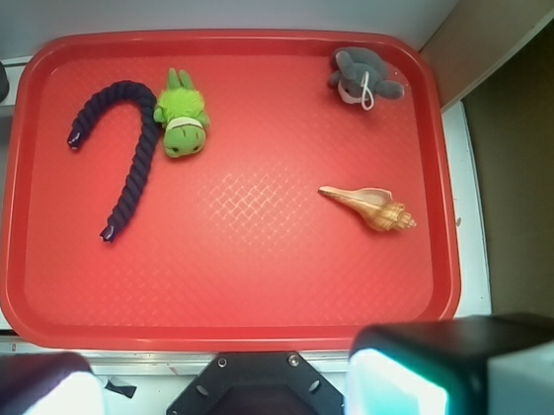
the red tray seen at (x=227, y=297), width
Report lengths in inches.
roughly 15.8 in
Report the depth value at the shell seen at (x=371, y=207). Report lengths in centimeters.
roughly 27.8 cm
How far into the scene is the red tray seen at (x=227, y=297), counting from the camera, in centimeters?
roughly 28.5 cm
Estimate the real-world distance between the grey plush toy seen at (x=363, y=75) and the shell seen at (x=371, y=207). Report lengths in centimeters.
roughly 11.4 cm
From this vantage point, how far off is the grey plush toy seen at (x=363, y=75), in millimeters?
roughly 273 mm
